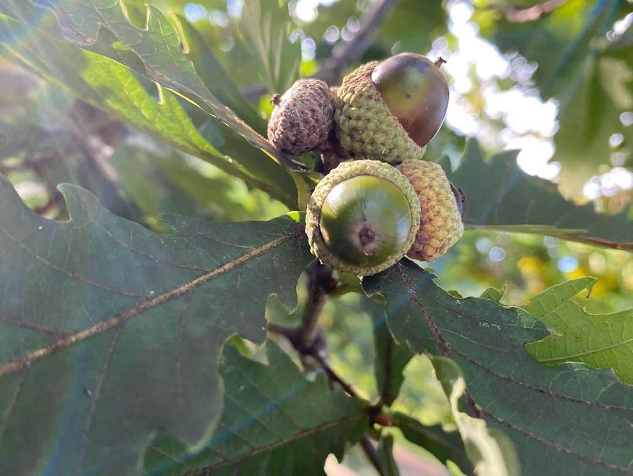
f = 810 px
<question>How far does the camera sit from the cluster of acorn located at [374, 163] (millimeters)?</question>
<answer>141 millimeters</answer>
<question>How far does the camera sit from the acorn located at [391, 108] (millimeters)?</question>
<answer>153 millimeters</answer>
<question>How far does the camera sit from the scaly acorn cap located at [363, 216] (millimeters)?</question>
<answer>134 millimeters</answer>
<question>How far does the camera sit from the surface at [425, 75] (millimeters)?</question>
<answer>151 millimeters</answer>
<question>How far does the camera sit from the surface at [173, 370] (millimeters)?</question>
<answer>122 millimeters</answer>
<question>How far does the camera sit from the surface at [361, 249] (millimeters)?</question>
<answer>134 millimeters</answer>
